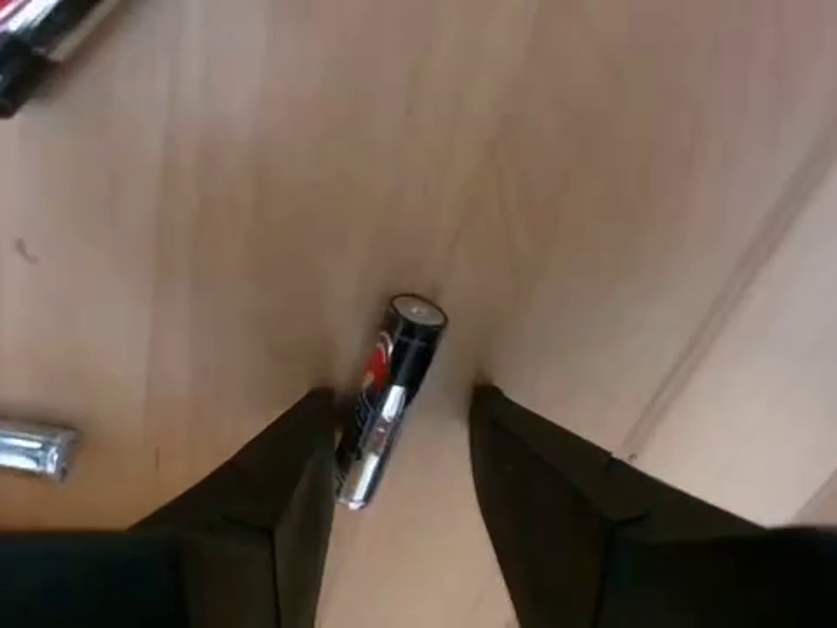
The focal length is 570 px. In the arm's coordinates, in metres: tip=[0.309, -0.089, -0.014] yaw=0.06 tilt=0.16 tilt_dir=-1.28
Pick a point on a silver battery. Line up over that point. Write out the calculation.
Silver battery: at (405, 341)
Spot straight below the gripper: (405, 418)
Error right in the image ≈ -0.003 m
Error up in the image ≈ 0.024 m
Image right, in the arm's axes = (cos(yaw), sin(yaw)) = (cos(0.06), sin(0.06)) = (0.998, 0.060)
Image up, in the arm's axes = (-sin(yaw), cos(yaw)) = (-0.060, 0.998)
Move = error right × image right + error up × image up = -0.003 × (0.998, 0.060) + 0.024 × (-0.060, 0.998) = (-0.004, 0.024) m
Goal = tip + move = (0.309, -0.089) + (-0.004, 0.024) = (0.305, -0.065) m
Distance to move = √((-0.004)² + 0.024²) = 0.024 m
Already lined up (within 0.02 m)? 0.024 ≥ 0.02, so no
